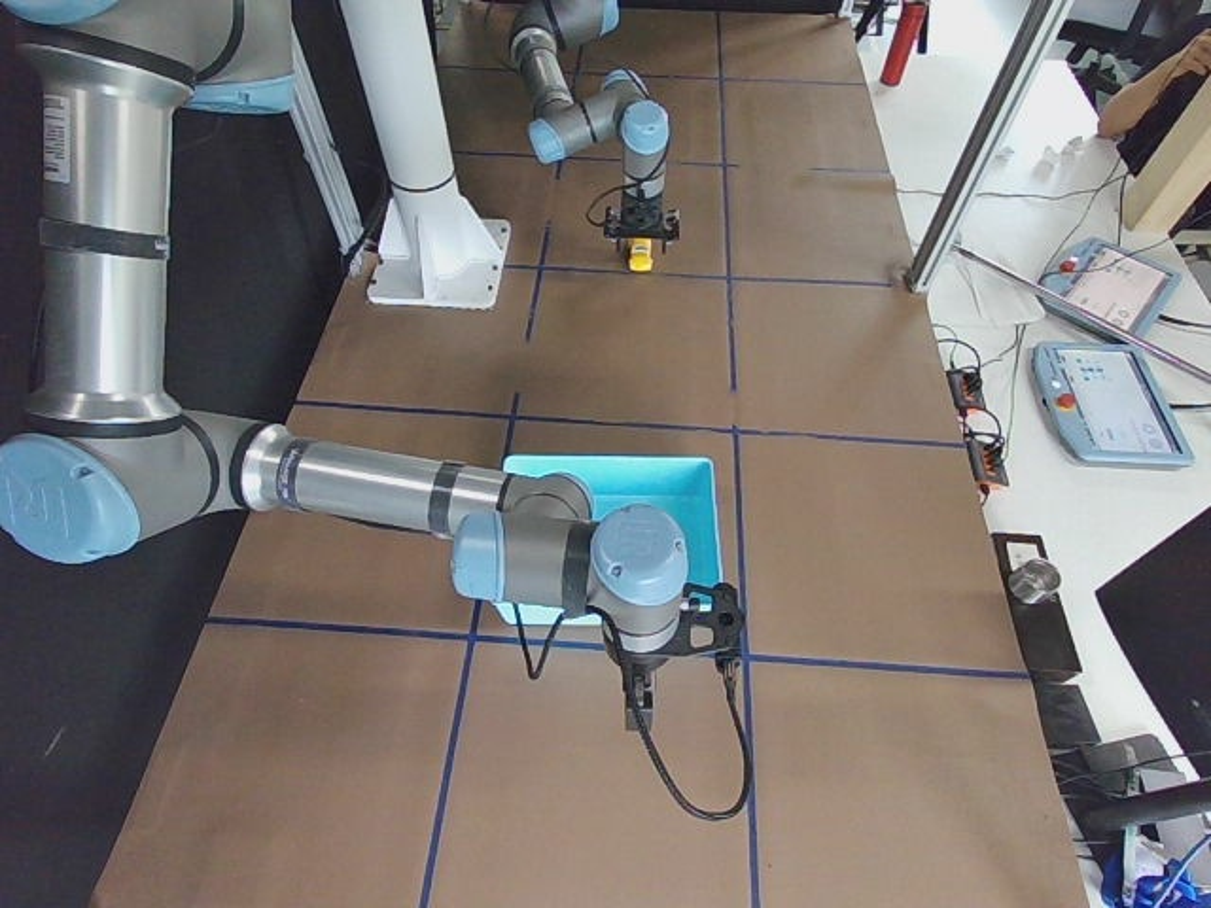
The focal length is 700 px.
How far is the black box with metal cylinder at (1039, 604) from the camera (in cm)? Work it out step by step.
Edge pixels: (1021, 534), (1057, 675)
Physical span ≈ 22.6 cm
Span in pixels = sqrt((1057 - 1021)^2 + (675 - 534)^2) = 146 px
Depth = focal length * physical span / span in pixels = 700 * 22.6 / 146 = 108.4 cm
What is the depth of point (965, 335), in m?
1.501
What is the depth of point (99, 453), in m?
0.574
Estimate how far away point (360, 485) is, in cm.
70.9
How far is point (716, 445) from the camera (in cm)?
122.2
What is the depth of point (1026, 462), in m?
1.324
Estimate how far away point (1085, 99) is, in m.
2.063
